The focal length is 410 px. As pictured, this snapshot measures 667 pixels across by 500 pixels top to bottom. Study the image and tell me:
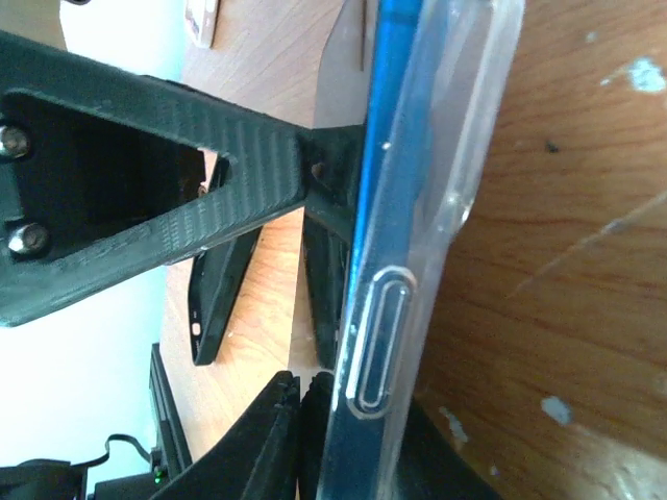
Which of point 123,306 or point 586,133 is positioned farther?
point 123,306

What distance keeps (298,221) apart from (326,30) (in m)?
0.076

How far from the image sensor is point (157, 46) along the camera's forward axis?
589mm

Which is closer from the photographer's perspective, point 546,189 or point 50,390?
point 546,189

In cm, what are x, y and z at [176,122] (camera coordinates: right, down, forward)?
(-3.3, -2.7, 8.6)

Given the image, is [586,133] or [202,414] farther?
[202,414]

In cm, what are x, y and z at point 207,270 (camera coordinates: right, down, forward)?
(-9.0, 1.6, 29.4)

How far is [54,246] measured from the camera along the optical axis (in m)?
0.096

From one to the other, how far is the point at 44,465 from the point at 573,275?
0.417 meters

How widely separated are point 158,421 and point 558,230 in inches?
19.31

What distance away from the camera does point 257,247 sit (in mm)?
218

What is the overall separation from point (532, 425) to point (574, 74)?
0.064 meters

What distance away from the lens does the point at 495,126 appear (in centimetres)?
8.5

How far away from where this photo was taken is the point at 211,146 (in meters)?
0.087

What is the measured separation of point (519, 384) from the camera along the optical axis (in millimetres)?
77

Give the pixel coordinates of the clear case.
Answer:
(469, 125)

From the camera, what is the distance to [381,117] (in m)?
0.057

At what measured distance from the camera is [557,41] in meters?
0.074
